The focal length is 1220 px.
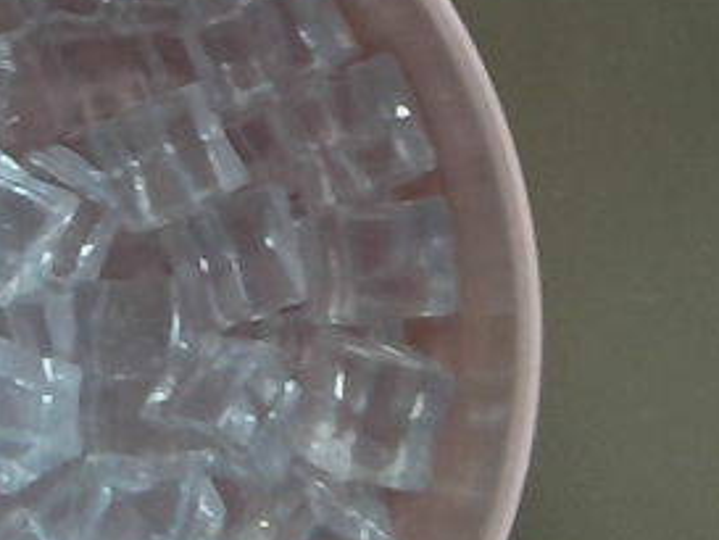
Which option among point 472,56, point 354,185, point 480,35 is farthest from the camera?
point 480,35

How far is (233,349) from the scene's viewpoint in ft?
0.80

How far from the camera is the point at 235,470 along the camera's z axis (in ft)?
0.79

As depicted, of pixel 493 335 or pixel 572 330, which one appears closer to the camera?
pixel 493 335

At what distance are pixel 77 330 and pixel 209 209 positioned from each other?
3.8 centimetres

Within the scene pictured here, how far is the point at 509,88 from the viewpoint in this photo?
0.28 meters

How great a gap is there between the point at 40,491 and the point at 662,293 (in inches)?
5.61

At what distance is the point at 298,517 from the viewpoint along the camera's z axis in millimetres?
234

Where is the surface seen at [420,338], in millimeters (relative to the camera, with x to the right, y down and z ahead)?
(11, 13, 233)

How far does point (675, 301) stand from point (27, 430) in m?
0.14

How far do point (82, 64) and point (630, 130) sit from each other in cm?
12.3

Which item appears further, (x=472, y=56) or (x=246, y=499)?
(x=246, y=499)

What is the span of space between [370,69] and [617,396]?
107 millimetres

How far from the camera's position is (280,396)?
239mm

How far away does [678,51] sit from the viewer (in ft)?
0.90

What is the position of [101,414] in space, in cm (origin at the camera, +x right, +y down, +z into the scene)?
(-5.2, 2.9, 24.9)

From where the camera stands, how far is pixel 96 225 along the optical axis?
9.72 inches

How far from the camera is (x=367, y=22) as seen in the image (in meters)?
0.23

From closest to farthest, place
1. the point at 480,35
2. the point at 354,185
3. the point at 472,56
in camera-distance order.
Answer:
the point at 472,56, the point at 354,185, the point at 480,35

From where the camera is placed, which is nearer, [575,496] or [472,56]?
[472,56]

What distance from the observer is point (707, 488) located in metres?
0.29

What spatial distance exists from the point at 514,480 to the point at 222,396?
6.1 cm

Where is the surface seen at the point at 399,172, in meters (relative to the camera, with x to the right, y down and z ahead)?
(0.007, -0.018, 0.227)
